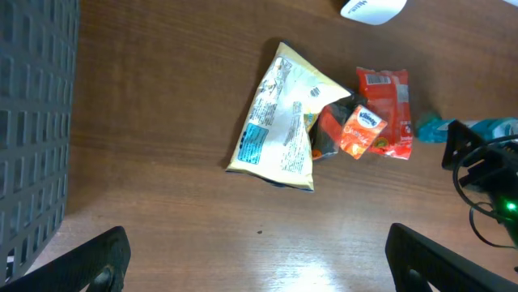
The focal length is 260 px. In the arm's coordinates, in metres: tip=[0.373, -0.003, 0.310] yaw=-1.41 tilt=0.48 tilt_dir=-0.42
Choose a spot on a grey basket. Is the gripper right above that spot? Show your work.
Grey basket: at (38, 21)
Where the gripper would land: (202, 155)
Offset right in the image ≈ -0.145 m
Offset up in the image ≈ 0.129 m
Image right, in the arm's axes = (cos(yaw), sin(yaw)) = (cos(-1.41), sin(-1.41)) = (0.160, -0.987)
Image up, in the arm's axes = (-sin(yaw), cos(yaw)) = (0.987, 0.160)
Move = offset right * image right + offset up * image up = -0.145 * (0.160, -0.987) + 0.129 * (0.987, 0.160) = (0.104, 0.164) m
Target = tip + move = (0.373, -0.003) + (0.104, 0.164) = (0.477, 0.161) m
Distance to move = sqrt(0.104^2 + 0.164^2) = 0.194 m
Lined up (within 0.02 m)? 0.194 >= 0.02, so no
